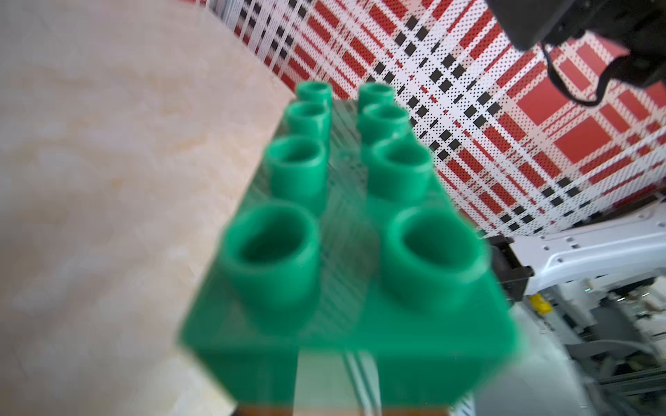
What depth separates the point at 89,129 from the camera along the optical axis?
0.234 metres

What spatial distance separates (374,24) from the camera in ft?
1.746

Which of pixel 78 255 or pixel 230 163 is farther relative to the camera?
pixel 230 163

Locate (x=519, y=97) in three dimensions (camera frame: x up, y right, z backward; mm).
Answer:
(219, 395, -504)

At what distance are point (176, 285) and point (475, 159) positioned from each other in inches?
25.04

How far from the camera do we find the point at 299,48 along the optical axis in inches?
23.73

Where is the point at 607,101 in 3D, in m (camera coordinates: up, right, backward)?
(0.196, 0.540, -0.466)

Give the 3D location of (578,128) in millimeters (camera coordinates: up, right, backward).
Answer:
(154, 513, -495)

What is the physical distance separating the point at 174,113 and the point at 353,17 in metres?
0.449

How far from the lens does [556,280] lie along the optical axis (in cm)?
31.6

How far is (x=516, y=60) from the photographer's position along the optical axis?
48.4 centimetres

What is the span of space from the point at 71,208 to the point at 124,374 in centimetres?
13.1

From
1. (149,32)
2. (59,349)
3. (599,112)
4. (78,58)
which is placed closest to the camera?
(59,349)

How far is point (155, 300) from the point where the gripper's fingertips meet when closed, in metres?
0.174

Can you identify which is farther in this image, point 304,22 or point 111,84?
point 304,22

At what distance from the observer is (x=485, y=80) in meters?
0.511

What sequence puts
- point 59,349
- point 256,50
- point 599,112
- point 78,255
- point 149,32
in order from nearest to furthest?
1. point 59,349
2. point 78,255
3. point 149,32
4. point 599,112
5. point 256,50

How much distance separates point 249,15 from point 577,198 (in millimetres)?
912

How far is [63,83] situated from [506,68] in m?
0.706

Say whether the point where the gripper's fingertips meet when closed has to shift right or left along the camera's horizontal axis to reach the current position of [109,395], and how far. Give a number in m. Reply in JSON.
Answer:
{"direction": "left", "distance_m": 0.144}

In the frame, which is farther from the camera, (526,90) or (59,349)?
(526,90)

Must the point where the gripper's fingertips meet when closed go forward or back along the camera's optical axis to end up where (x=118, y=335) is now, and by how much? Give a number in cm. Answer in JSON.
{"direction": "forward", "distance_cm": 6.9}

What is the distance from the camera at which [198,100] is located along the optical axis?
1.175ft

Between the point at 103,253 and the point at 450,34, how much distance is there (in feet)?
2.131

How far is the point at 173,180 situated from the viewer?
0.256 meters

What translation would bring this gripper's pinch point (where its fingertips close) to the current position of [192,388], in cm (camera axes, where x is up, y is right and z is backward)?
(-7.5, -10.6, -7.6)

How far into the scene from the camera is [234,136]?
36.1 cm
